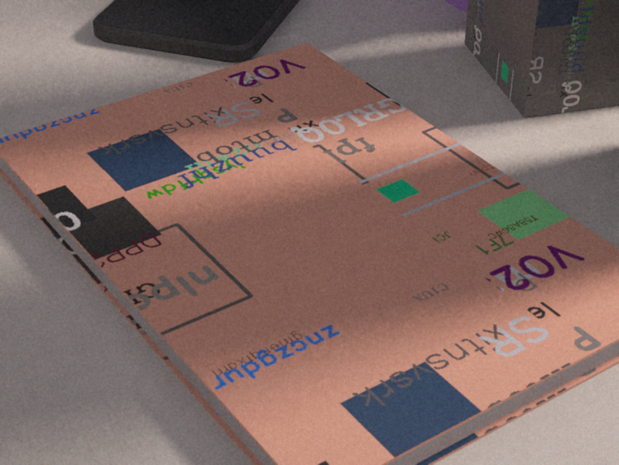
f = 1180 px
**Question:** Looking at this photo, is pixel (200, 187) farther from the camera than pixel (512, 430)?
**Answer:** Yes

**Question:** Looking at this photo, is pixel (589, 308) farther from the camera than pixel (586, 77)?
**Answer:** No

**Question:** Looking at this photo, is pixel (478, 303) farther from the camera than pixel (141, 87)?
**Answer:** No

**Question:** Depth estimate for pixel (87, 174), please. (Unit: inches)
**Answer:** 16.5 in

